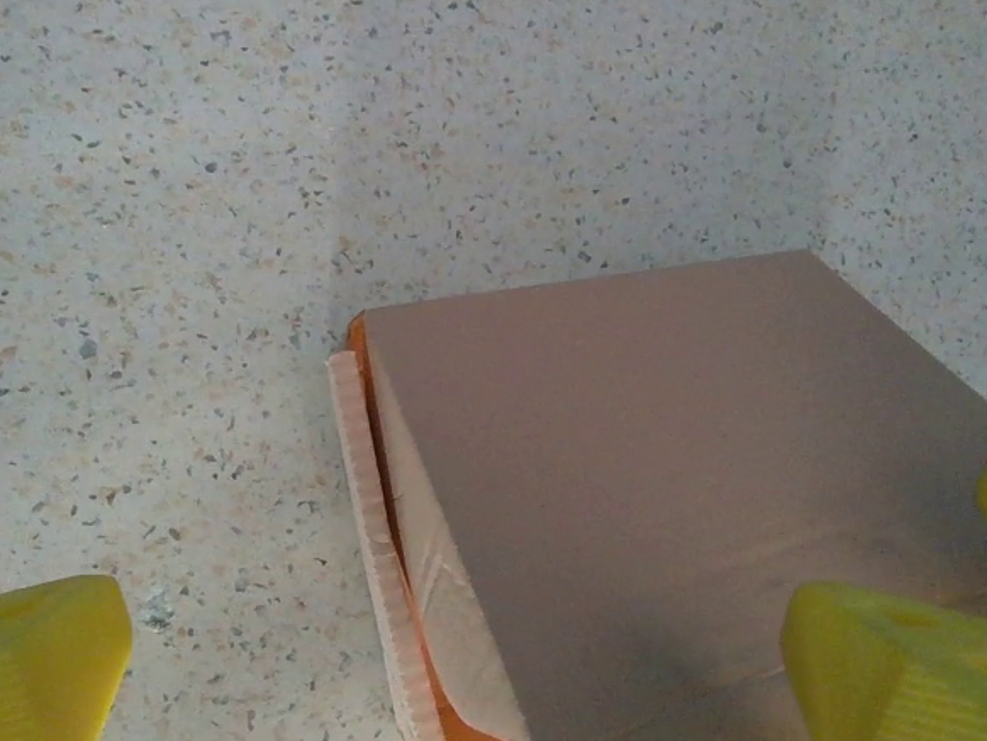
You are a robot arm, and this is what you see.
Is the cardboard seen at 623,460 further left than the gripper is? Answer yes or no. no
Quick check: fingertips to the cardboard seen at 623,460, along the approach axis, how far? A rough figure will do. It's 5 centimeters.
